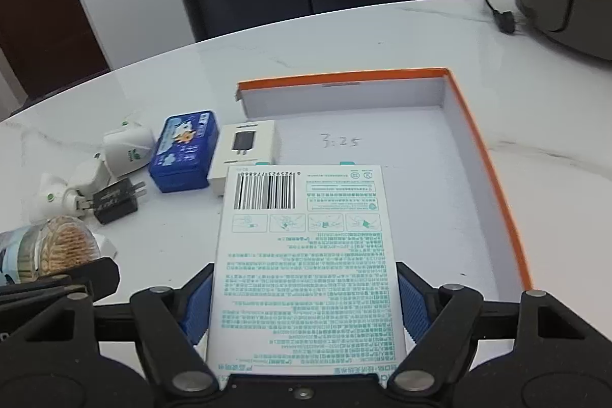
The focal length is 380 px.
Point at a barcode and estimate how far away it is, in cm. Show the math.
Pixel: (256, 189)
Edge pixels: (235, 191), (294, 190)
Span in the image = sqrt((294 - 235)**2 + (191 - 190)**2) = 59 px
Actual span ~ 2.3 cm
Distance from the camera = focal length * actual span / span in the image = 380 * 2.3 / 59 = 14.8 cm
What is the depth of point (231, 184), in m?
0.149
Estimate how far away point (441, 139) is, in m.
0.371
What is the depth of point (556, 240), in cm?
27.6
